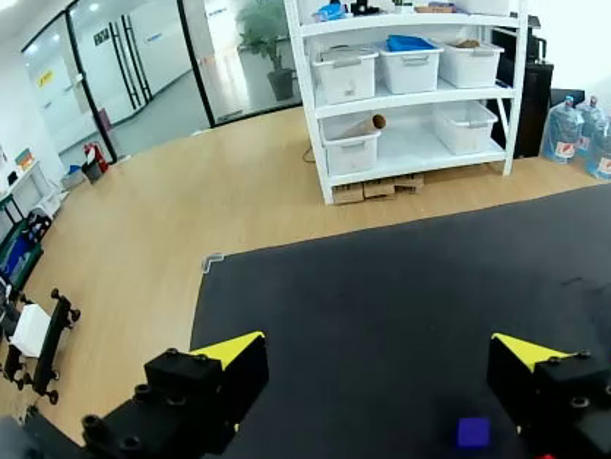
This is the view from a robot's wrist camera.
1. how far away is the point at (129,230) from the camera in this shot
206.1 cm
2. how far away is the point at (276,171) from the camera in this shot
214.1 cm
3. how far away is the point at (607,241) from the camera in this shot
31.9 cm
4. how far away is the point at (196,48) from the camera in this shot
255.8 cm
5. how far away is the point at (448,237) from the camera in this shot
42.2 cm
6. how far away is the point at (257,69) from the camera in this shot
275.2 cm
